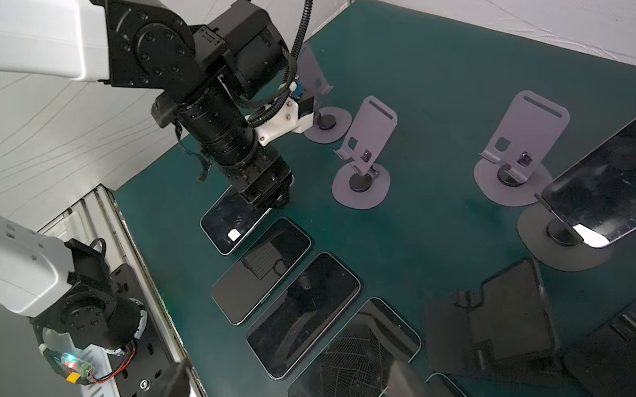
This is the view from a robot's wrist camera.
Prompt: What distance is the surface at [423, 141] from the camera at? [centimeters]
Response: Looks like 50.3 centimeters.

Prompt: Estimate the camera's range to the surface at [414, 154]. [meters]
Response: 0.492 meters or so.

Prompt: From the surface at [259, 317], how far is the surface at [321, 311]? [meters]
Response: The distance is about 0.081 meters.

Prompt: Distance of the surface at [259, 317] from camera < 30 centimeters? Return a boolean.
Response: False

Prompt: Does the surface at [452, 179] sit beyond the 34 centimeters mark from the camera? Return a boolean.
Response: True

